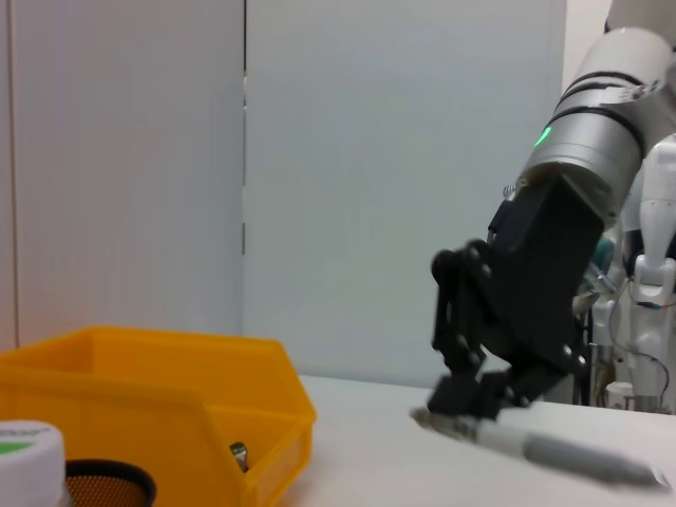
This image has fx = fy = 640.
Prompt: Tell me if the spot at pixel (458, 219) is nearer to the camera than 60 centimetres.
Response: Nope.

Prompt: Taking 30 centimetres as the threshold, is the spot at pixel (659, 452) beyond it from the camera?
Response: Yep.

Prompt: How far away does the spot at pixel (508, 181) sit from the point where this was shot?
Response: 78.6 centimetres.

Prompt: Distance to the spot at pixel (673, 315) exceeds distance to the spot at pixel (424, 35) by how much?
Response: 96.6 centimetres.

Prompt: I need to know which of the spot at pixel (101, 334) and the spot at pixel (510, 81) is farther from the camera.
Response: The spot at pixel (510, 81).

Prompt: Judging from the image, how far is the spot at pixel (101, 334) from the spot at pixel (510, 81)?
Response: 53.8 centimetres.

